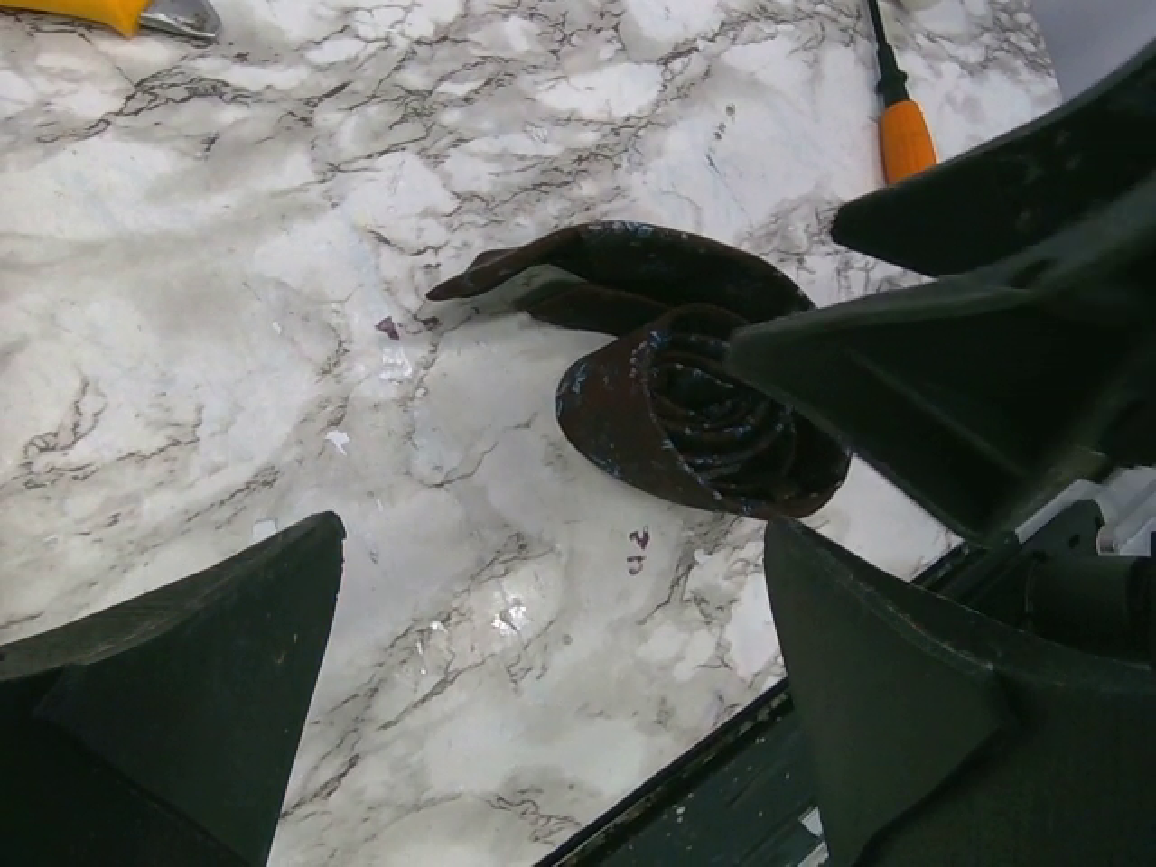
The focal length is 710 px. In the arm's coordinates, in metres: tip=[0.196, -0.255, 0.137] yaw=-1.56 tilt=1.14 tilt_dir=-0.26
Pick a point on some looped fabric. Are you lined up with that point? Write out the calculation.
Looped fabric: at (620, 416)
Where the gripper would land if lowered straight down: (393, 552)
Offset right in the image ≈ 0.069 m
Offset up in the image ≈ 0.048 m
Image right, in the arm's axes = (cos(yaw), sin(yaw)) = (cos(-1.56), sin(-1.56)) = (0.011, -1.000)
Image up, in the arm's axes = (-sin(yaw), cos(yaw)) = (1.000, 0.011)
Move = offset right × image right + offset up × image up = 0.069 × (0.011, -1.000) + 0.048 × (1.000, 0.011) = (0.049, -0.068) m
Goal = tip + move = (0.196, -0.255) + (0.049, -0.068) = (0.245, -0.323) m
Distance to move = √(0.049² + (-0.068)²) = 0.084 m
Lined up (within 0.02 m)? 0.084 ≥ 0.02, so no
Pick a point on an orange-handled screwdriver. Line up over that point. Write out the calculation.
Orange-handled screwdriver: at (905, 139)
Where the gripper would land if lowered straight down: (393, 552)
Offset right in the image ≈ 0.285 m
Offset up in the image ≈ 0.247 m
Image right, in the arm's axes = (cos(yaw), sin(yaw)) = (cos(-1.56), sin(-1.56)) = (0.011, -1.000)
Image up, in the arm's axes = (-sin(yaw), cos(yaw)) = (1.000, 0.011)
Move = offset right × image right + offset up × image up = 0.285 × (0.011, -1.000) + 0.247 × (1.000, 0.011) = (0.250, -0.282) m
Goal = tip + move = (0.196, -0.255) + (0.250, -0.282) = (0.446, -0.537) m
Distance to move = √(0.250² + (-0.282)²) = 0.377 m
Lined up before the move (within 0.02 m)? 0.377 ≥ 0.02, so no
